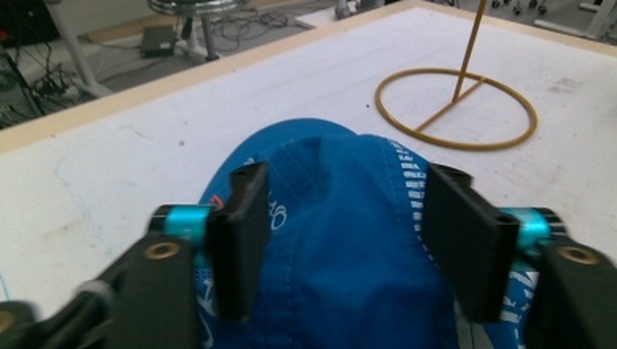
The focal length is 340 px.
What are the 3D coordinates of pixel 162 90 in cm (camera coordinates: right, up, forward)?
(-16.7, 9.7, 39.3)

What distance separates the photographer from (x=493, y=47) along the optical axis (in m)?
0.472

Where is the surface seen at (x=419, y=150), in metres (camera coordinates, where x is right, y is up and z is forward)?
(0.097, 0.021, 0.299)

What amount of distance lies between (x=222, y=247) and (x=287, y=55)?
0.417 meters

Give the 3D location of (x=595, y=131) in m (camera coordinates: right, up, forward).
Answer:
(0.274, 0.041, 0.319)

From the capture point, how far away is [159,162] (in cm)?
28.8

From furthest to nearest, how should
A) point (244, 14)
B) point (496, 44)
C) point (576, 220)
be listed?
point (244, 14), point (496, 44), point (576, 220)

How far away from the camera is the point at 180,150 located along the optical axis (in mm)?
302

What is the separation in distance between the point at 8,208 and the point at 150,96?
0.177 metres

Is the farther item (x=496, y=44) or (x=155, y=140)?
(x=496, y=44)

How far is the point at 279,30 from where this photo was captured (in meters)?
2.317

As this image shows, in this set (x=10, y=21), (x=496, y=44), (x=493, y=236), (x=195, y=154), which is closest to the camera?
(x=493, y=236)

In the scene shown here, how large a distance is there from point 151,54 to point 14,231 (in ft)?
6.760

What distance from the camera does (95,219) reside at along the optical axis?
0.242m

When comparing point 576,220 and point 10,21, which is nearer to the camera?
point 576,220

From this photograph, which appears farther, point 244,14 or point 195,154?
point 244,14

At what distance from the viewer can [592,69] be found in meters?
0.417

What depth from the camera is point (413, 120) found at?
334mm

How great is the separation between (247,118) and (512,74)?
322 millimetres

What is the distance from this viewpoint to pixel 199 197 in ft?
0.844

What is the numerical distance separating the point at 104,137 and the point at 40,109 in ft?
4.502

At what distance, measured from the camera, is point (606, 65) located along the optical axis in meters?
0.428

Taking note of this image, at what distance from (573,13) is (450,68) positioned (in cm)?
308.6
